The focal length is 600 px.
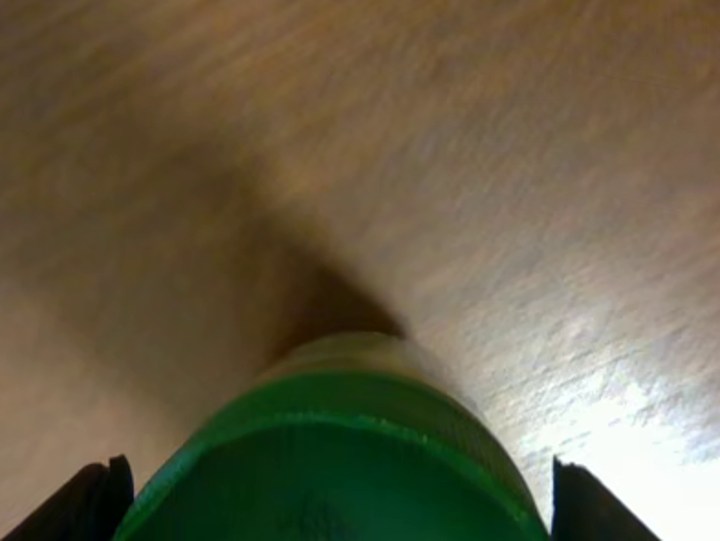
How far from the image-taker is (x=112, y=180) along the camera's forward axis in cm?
15.3

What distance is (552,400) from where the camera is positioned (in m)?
0.177

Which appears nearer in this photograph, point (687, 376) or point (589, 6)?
point (589, 6)

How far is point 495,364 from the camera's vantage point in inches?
6.81

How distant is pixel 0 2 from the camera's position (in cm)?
14.2

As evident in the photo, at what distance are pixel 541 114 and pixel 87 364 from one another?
0.463 ft

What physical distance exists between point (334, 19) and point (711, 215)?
11.7 centimetres

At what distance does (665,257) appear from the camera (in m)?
0.172

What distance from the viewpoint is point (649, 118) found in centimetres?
16.4

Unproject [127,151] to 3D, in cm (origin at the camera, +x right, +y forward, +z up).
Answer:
(-6.1, 15.2, 3.1)

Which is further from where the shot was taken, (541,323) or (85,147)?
(541,323)

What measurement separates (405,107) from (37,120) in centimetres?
9.5

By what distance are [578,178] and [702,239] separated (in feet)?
0.135

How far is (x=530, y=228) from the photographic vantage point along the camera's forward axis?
167mm

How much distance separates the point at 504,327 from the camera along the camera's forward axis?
171 mm

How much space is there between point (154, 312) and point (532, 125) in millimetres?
114

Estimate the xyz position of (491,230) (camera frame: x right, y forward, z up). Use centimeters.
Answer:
(3.6, 16.6, 1.1)

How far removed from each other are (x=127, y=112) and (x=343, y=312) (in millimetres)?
78

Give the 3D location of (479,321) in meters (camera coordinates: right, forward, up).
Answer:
(0.033, 0.170, -0.015)

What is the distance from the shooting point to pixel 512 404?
176mm
